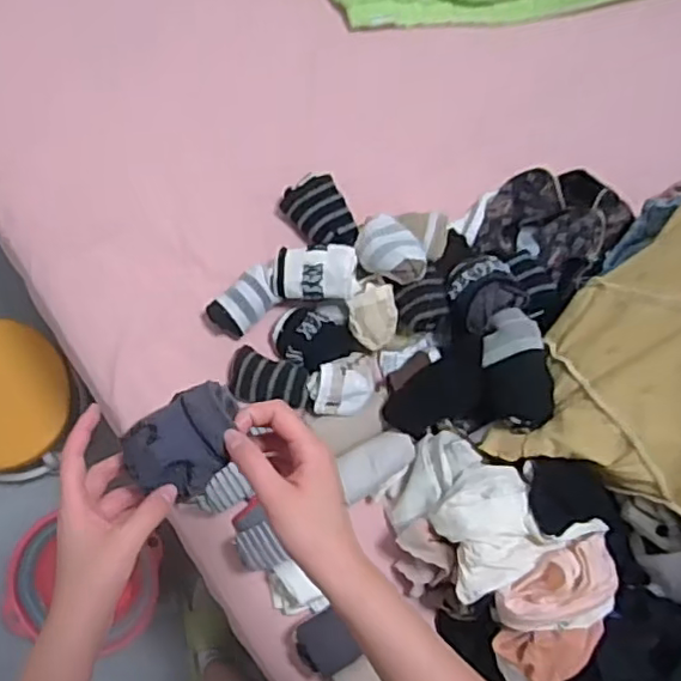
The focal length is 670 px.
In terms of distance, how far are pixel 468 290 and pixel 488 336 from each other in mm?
53

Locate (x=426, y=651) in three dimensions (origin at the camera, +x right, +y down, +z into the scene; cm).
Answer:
(4.8, 18.6, 39.8)

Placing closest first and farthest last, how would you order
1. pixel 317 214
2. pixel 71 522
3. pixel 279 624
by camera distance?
pixel 71 522, pixel 279 624, pixel 317 214

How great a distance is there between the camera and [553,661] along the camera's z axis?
2.253 ft

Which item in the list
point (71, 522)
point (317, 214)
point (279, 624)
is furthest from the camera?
point (317, 214)

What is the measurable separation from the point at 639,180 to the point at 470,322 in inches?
14.12

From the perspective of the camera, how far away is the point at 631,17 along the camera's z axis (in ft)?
3.355

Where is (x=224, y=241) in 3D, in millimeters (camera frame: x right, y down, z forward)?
(-146, -114, 818)

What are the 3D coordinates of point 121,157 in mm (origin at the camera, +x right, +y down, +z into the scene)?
(-264, -212, 795)

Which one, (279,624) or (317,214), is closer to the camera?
(279,624)

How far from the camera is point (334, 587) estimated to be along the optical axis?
1.321 feet

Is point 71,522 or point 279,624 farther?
point 279,624

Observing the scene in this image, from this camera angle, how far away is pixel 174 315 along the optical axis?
797 millimetres

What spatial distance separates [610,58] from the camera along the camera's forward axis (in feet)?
3.331

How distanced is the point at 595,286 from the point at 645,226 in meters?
0.134

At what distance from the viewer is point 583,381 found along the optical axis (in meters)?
0.748

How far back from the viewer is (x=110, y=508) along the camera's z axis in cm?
44.7

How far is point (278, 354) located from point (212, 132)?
0.267 meters

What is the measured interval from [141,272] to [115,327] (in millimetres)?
73

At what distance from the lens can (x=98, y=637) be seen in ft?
1.202

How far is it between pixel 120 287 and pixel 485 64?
54.1 centimetres

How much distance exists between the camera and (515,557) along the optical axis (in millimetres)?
684
